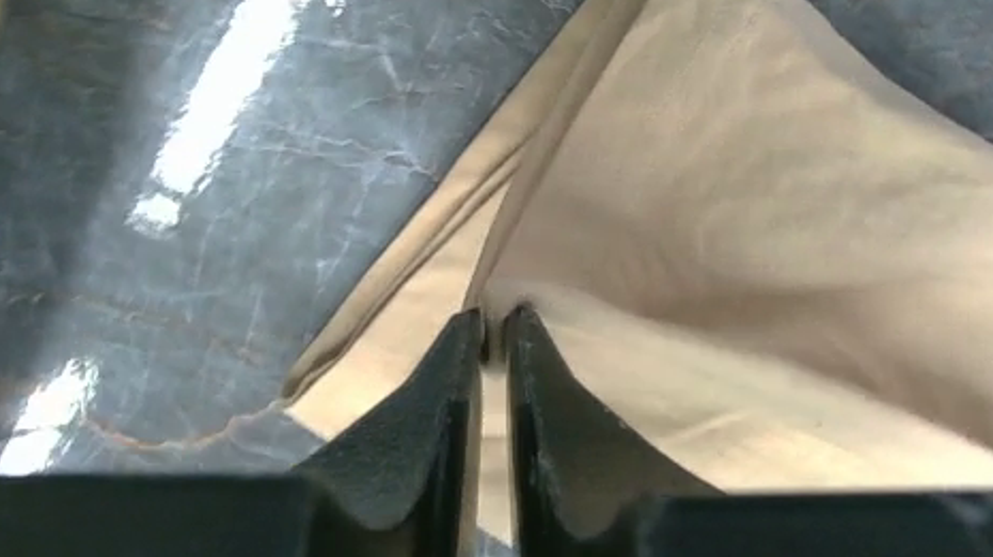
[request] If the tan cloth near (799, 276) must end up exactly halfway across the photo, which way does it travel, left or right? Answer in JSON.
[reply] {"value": "left"}
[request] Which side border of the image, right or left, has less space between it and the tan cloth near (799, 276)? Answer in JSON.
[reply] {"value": "right"}
